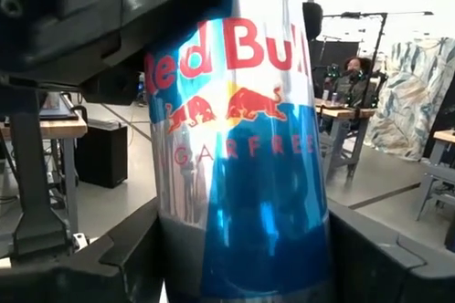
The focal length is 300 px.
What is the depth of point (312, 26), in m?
0.13
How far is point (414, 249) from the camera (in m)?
0.07
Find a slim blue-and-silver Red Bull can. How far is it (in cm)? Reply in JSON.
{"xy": [239, 183], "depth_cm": 7.5}
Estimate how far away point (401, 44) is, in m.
4.30
